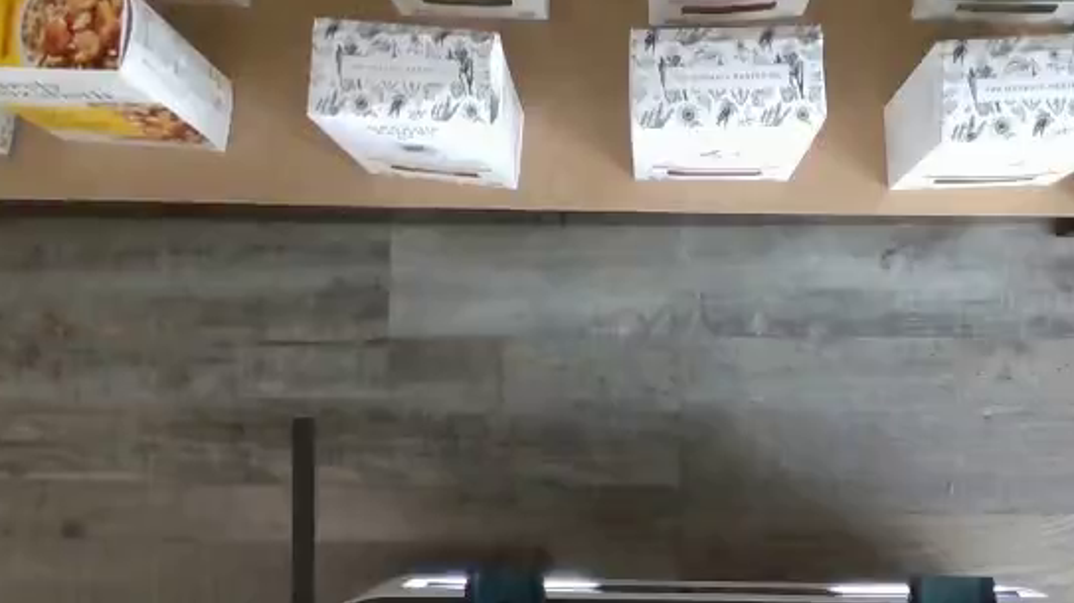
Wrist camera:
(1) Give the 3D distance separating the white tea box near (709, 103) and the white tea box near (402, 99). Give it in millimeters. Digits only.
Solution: 198
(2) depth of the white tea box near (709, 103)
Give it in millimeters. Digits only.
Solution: 760
